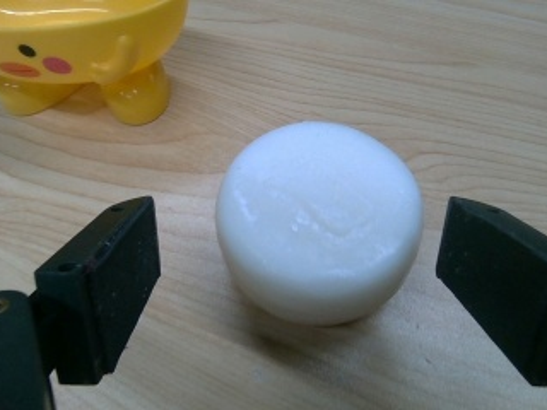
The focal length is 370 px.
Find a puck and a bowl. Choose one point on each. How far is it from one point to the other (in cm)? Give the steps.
Puck: pixel (320, 217), depth: about 10.7 cm
Bowl: pixel (52, 38), depth: about 13.2 cm
Gap across the image: about 11.2 cm
Depth gap = 13.2 - 10.7 = 2.5 cm
Total distance = sqrt(gap across the image^2 + depth gap^2) = sqrt(11.2^2 + 2.5^2) = 11.5 cm
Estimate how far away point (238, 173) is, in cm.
11.7
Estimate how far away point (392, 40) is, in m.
0.21
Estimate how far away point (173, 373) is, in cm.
12.1
